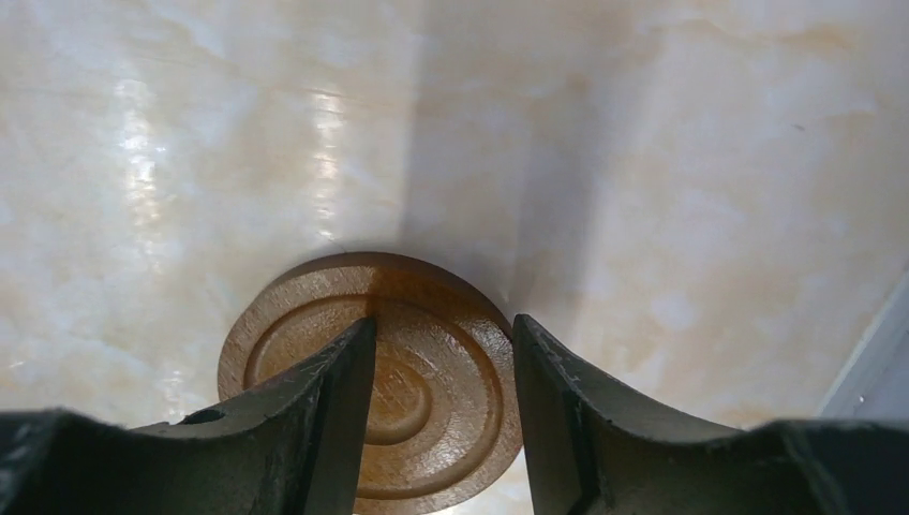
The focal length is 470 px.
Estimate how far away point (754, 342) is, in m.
0.160
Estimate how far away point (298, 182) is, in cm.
14.2
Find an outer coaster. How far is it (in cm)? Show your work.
Location: (443, 426)
Endpoints: (274, 282), (501, 472)
Size in the image = √((501 - 274)² + (472 - 282)²) = 296 px
True size ≈ 10.6 cm
Depth = focal length × true size / size in the image = 470 × 10.6 / 296 = 16.8 cm
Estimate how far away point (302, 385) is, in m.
0.087
